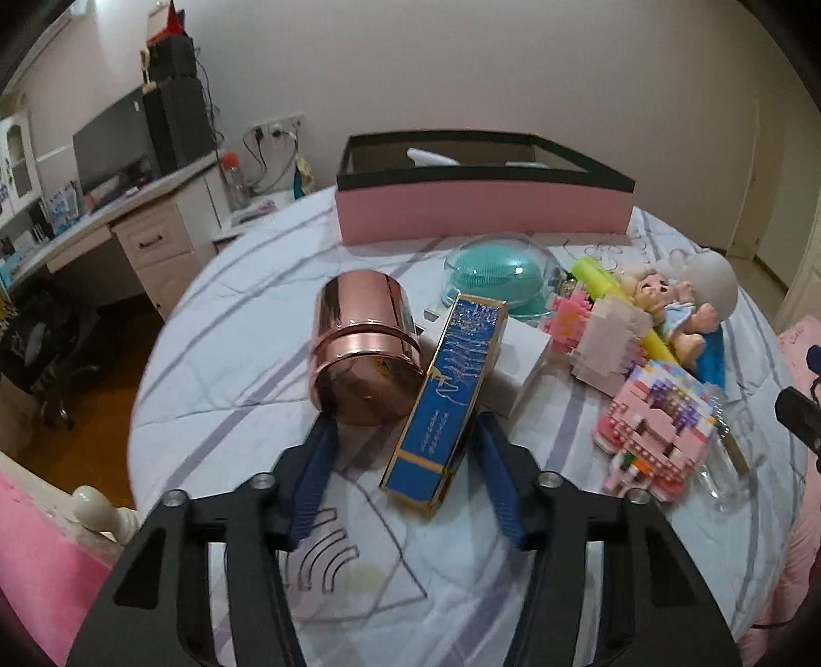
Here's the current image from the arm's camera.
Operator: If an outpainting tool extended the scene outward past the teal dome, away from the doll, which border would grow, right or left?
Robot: Left.
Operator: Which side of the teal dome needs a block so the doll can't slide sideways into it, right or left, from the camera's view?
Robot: Right.
